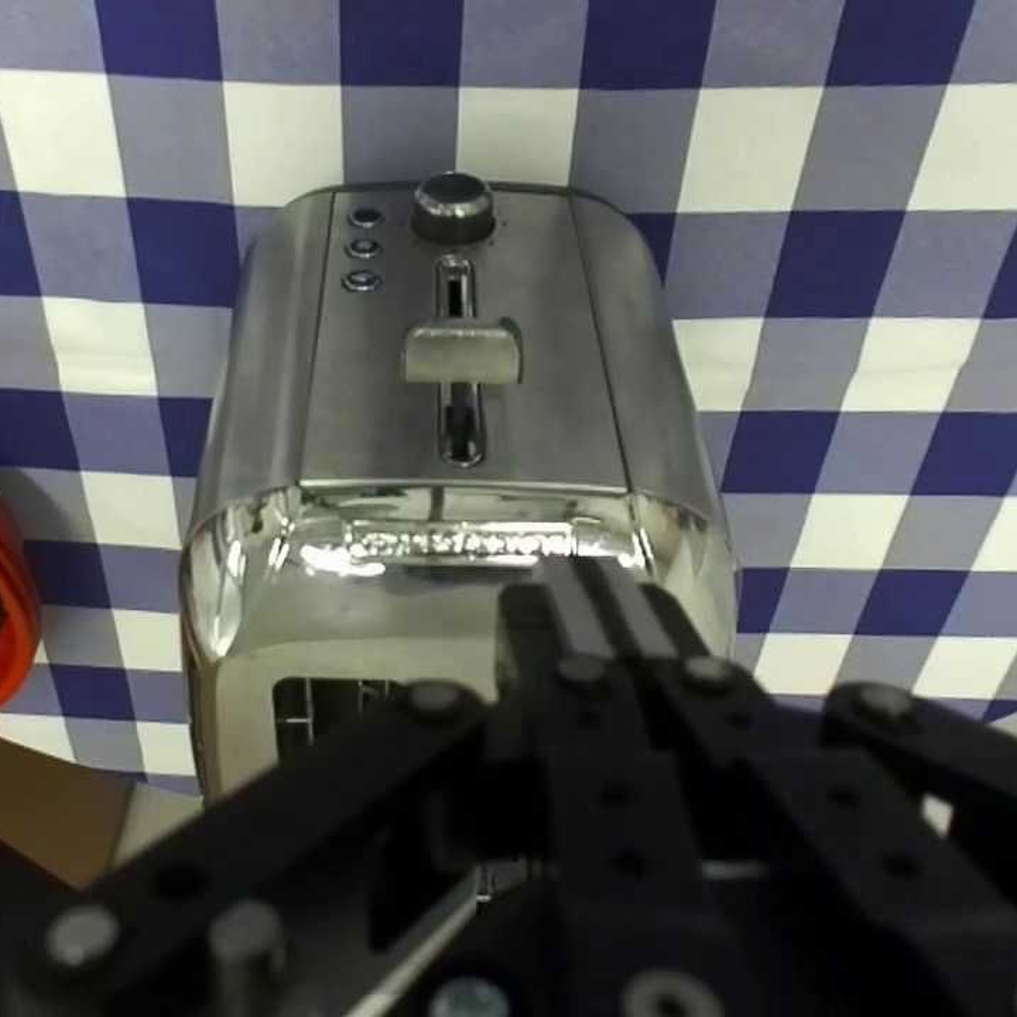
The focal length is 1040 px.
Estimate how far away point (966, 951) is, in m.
0.08
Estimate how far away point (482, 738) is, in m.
0.12
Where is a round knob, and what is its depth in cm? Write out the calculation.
Position in the image: (454, 213)
Opposite edges: (416, 211), (492, 204)
Apparent span = √((492 - 416)² + (211 - 204)²) = 76 px
True span ≈ 2.4 cm
Distance from the camera = focal length × true span / apparent span = 1040 × 2.4 / 76 = 32.8 cm
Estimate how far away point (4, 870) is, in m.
0.94
